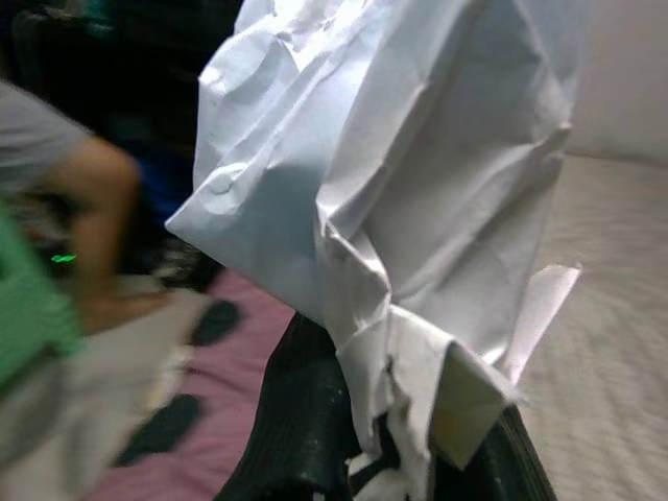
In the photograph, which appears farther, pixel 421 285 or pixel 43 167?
pixel 43 167

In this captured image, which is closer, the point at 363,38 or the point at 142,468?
the point at 363,38

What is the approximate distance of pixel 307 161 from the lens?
0.067 m

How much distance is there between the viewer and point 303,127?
0.230 feet

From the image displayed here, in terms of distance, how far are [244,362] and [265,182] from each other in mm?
450

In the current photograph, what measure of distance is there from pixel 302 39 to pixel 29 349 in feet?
3.473

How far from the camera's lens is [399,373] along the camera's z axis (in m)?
0.062

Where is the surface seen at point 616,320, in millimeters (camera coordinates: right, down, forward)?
(438, 114, 661)

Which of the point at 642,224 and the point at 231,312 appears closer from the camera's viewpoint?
the point at 231,312

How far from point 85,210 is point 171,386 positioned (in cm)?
62.6

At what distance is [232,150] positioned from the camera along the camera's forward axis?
8.6 centimetres

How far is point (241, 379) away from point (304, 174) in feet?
1.433

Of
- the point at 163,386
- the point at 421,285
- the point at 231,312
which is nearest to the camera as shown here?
the point at 421,285

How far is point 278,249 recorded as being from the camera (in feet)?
0.229

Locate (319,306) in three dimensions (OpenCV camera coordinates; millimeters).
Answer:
(-2, 9, 67)

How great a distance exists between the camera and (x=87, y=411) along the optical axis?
0.883 m

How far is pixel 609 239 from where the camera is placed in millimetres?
893

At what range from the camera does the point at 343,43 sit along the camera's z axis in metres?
0.076

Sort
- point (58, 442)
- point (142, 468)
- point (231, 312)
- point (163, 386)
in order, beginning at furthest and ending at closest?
point (58, 442) > point (231, 312) > point (163, 386) > point (142, 468)

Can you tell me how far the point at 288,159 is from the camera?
0.223 feet

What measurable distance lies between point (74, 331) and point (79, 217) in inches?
11.11

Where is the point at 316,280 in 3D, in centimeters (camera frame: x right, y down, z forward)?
(-0.3, 0.5, 6.7)
